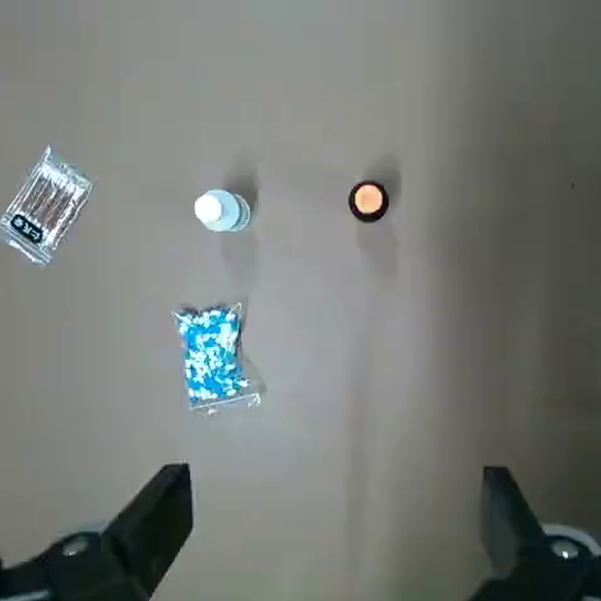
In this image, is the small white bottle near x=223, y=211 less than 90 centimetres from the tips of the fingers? yes
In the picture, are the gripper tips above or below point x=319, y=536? above
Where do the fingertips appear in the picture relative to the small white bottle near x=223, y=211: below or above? below
